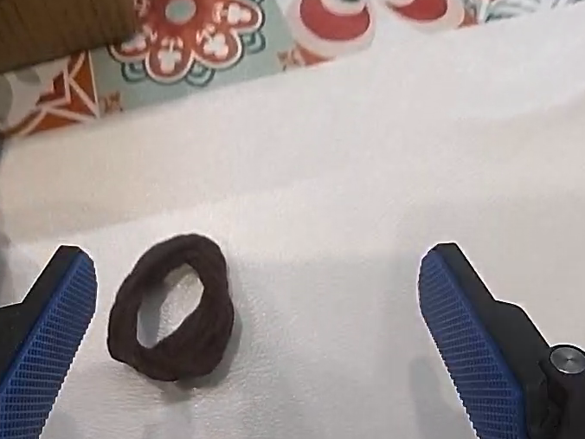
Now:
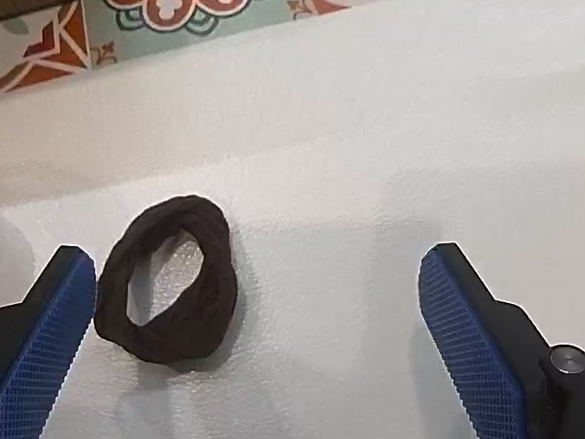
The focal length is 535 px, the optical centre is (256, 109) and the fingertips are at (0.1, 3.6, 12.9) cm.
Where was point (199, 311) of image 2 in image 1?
[200, 334]
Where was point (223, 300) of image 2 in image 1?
[222, 324]
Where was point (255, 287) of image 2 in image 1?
[251, 313]
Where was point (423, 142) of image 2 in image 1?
[405, 180]
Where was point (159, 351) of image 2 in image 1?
[165, 369]
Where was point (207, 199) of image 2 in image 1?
[206, 237]
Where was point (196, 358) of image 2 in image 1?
[197, 375]
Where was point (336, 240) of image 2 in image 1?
[328, 269]
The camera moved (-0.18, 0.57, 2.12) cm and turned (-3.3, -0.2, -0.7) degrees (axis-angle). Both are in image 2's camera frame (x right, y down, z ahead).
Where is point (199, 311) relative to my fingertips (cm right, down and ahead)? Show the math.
In image 1: (200, 334)
Lens distortion: too large to triangulate
Estimated depth: about 14.8 cm
Right of the camera: about -1.7 cm
Down from the camera: about 5.9 cm
From the fingertips = (right, down, depth) - fingertips = (-1.7, 5.9, 14.8) - (0.1, 3.6, 12.9) = (-1.8, 2.3, 1.9) cm
Is that point where the fingertips would close? no
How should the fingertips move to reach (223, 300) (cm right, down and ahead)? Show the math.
In image 1: (222, 324)
Lens distortion: too large to triangulate
Estimated depth: about 14.9 cm
Right of the camera: about -1.0 cm
Down from the camera: about 5.6 cm
From the fingertips = (right, down, depth) - fingertips = (-1.0, 5.6, 14.9) - (0.1, 3.6, 12.9) = (-1.1, 2.0, 2.0) cm
Is that point where the fingertips would close? no
